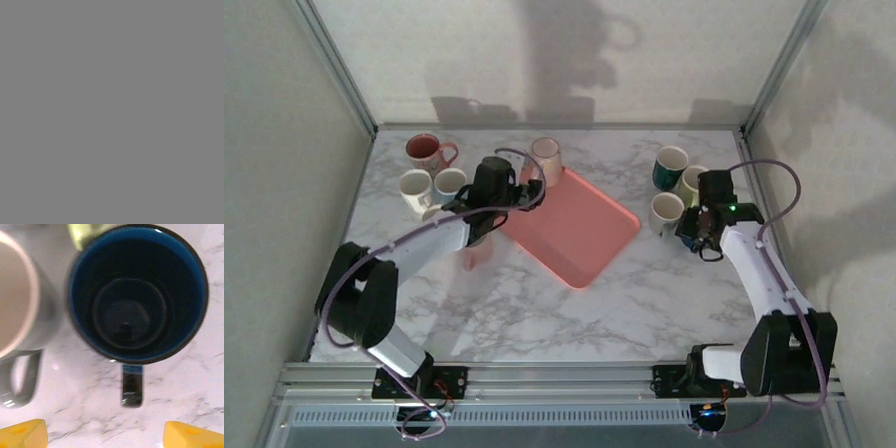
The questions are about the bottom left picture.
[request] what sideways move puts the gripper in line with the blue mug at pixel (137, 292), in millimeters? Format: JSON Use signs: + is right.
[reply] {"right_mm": 30}
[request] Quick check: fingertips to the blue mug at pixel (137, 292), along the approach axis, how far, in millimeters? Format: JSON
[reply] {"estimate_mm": 145}
